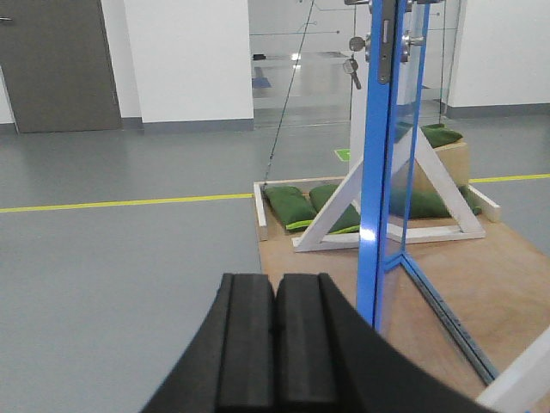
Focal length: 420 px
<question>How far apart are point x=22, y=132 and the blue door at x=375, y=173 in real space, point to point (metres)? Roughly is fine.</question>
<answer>About 4.0 metres</answer>
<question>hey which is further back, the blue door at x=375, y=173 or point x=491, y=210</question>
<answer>Point x=491, y=210</answer>
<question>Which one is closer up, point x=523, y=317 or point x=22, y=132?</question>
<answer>Point x=523, y=317</answer>
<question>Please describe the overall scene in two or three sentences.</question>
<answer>The photo shows an indoor space with a smooth floor, pale walls and a closed door in the background. On the right, a blue-framed structure with a clear panel stands on a wooden base, supported by white braces with green bags resting around them. Dark gripper fingers are visible at the bottom of the view.</answer>
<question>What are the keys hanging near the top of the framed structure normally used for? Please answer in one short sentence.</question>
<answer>They are normally used for locking and unlocking a lock.</answer>
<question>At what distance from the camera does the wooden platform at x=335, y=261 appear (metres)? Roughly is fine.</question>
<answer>About 1.8 metres</answer>
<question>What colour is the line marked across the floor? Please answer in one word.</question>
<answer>Yellow</answer>
